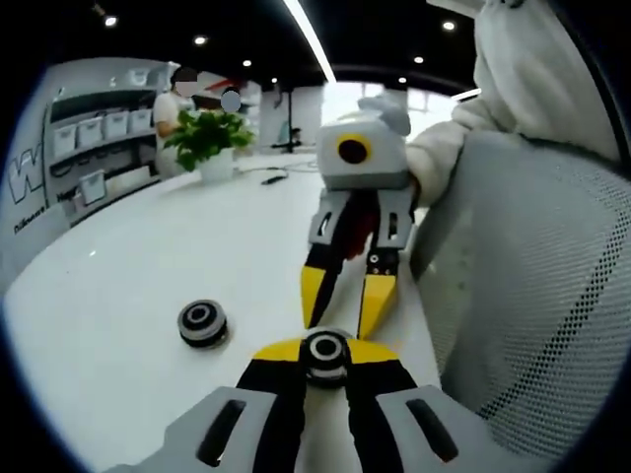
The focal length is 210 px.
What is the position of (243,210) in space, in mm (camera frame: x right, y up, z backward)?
(-162, 65, -408)

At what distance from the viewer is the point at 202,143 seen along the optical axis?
594 mm

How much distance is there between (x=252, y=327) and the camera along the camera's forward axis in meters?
0.15

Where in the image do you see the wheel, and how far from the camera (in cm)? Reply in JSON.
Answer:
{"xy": [325, 353], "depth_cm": 11.7}

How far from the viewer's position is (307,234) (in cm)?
30.9

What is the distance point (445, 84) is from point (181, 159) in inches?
212.94

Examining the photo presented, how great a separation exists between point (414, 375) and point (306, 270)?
0.382 feet

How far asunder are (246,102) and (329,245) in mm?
4756

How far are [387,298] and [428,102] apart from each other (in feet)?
18.85

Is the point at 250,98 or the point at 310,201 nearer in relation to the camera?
the point at 310,201

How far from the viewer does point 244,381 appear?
6.2 cm

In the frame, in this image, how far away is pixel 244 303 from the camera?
0.592ft

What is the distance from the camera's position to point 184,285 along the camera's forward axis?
194 millimetres

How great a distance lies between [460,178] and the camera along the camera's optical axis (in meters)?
0.21

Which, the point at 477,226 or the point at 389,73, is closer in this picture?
the point at 477,226

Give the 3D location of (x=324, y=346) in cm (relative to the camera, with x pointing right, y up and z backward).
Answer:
(0.2, -6.7, -12.2)

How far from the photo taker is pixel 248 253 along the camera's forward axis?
258 mm

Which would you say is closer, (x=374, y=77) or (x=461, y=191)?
(x=461, y=191)
